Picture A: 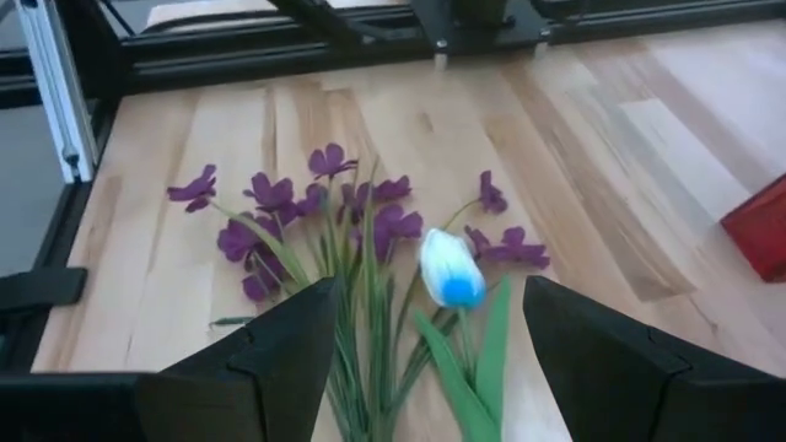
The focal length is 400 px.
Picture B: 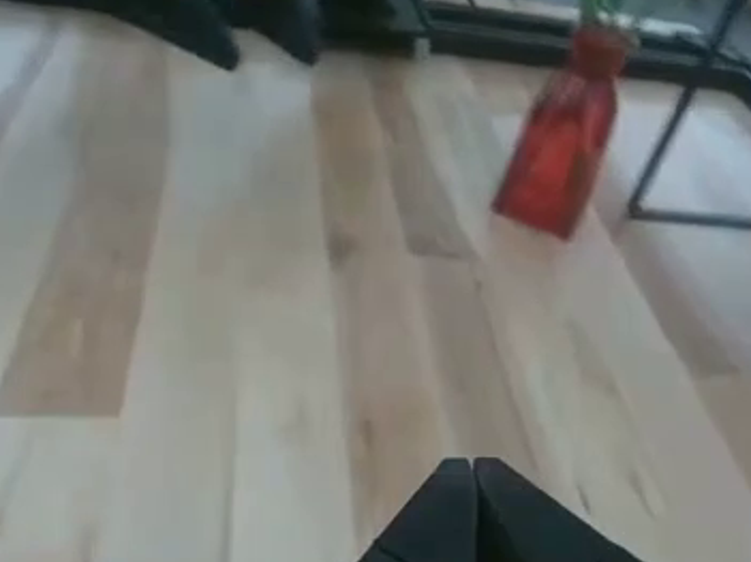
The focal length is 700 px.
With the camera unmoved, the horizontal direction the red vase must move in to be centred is left.
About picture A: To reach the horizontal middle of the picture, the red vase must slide left.
